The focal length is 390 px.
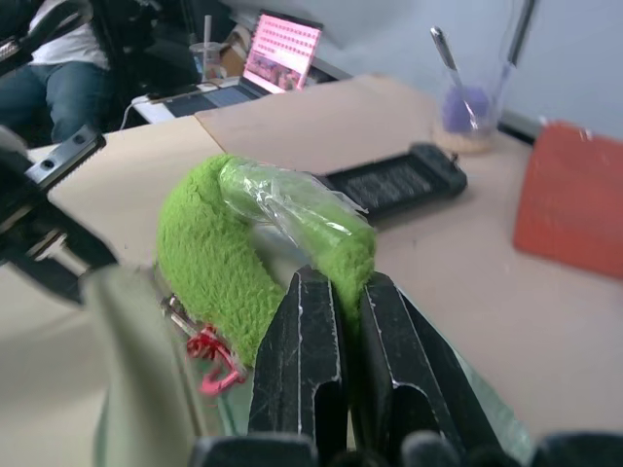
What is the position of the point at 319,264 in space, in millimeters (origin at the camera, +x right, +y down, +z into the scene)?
(3, 7, 89)

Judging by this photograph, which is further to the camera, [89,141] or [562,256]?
[562,256]

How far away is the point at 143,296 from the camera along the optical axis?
0.503 ft

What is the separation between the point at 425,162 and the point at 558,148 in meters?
0.176

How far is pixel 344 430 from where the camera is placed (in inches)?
2.38

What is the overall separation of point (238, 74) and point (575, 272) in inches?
45.13

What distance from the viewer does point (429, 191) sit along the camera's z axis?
17.22 inches

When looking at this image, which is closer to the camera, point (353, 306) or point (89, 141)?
point (353, 306)

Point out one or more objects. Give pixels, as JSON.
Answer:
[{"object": "small pink clip", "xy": [209, 352]}]

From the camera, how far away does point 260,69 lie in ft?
3.604

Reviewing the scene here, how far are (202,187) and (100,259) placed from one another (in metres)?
0.113

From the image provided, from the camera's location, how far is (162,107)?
1054mm

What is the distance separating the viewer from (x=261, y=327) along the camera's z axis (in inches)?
4.02

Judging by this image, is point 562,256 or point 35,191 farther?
point 562,256

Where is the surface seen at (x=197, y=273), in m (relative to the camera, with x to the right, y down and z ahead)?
(-0.033, 0.012, 0.113)

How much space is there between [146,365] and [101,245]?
86 mm

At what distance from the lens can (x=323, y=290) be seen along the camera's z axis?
7.7cm

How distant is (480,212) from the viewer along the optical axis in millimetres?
452
